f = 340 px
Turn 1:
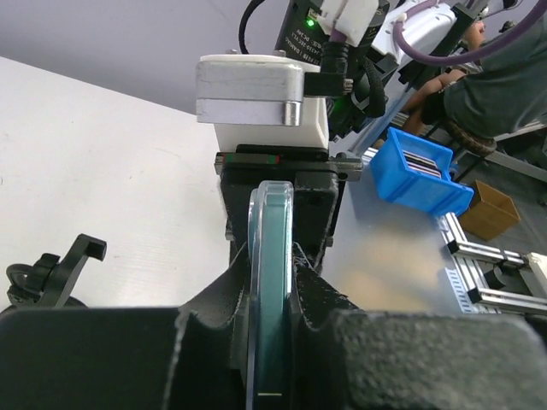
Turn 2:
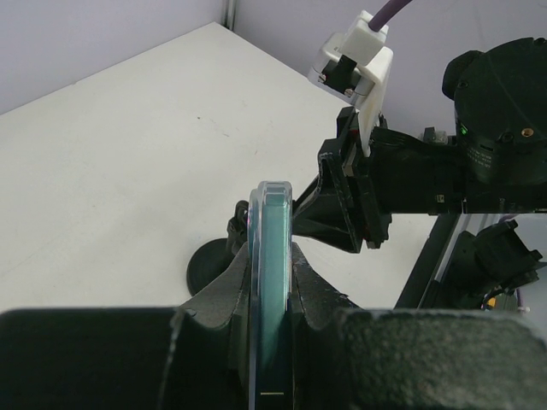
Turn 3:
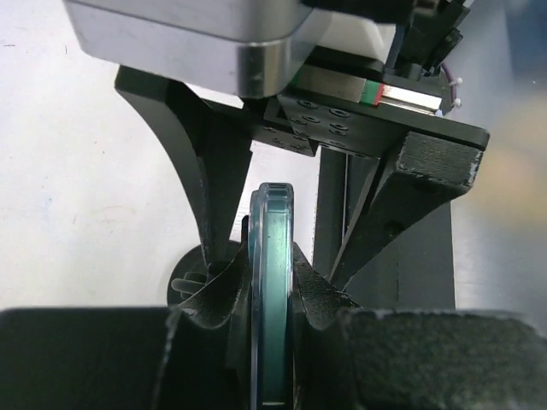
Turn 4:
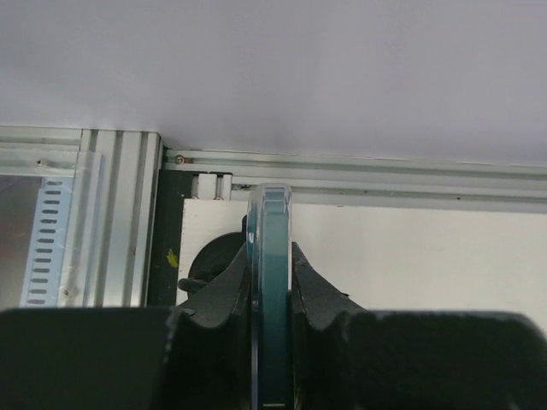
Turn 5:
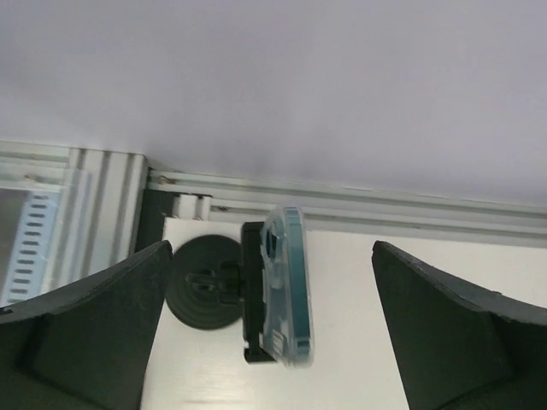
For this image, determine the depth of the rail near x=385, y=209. Approx. 0.485 m
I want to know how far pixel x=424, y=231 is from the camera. Approx. 0.478 m
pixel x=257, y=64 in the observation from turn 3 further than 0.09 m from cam No
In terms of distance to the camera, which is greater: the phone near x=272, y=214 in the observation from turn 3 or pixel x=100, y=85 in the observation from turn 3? Pixel x=100, y=85 in the observation from turn 3
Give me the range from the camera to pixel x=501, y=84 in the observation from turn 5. Approx. 0.277 m
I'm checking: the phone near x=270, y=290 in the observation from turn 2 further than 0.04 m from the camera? Yes
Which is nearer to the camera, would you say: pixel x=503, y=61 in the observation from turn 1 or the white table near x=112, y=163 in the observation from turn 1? The white table near x=112, y=163 in the observation from turn 1
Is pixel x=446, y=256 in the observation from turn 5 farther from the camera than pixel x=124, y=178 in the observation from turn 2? No
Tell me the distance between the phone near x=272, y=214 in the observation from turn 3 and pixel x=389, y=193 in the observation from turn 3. Approx. 0.045 m
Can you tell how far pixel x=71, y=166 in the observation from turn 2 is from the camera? Approx. 0.530 m
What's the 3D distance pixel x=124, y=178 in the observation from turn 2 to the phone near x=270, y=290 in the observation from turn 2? Approx. 0.514 m
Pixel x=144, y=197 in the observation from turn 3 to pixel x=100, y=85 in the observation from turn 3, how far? Approx. 0.163 m
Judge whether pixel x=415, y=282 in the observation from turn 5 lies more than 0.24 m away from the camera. No
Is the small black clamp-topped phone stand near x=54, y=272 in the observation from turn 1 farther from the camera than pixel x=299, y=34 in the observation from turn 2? No
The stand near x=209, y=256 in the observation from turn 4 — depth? Approx. 0.362 m
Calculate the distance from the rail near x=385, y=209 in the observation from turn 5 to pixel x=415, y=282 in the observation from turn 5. Approx. 0.398 m
